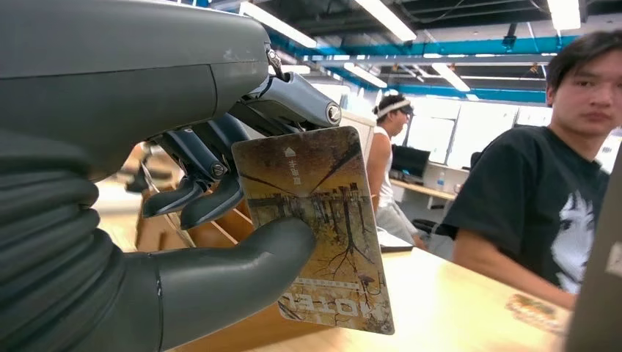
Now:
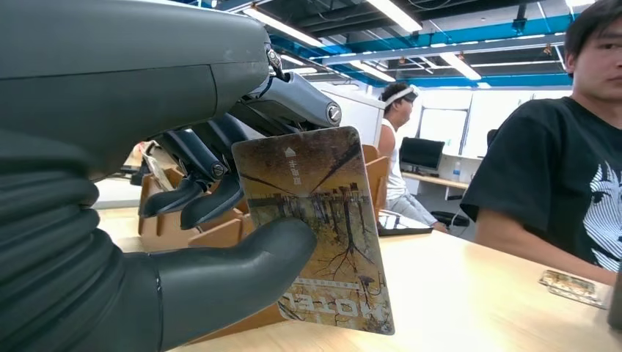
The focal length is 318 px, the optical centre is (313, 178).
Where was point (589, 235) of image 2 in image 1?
[556, 260]
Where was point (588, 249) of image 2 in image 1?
[554, 273]
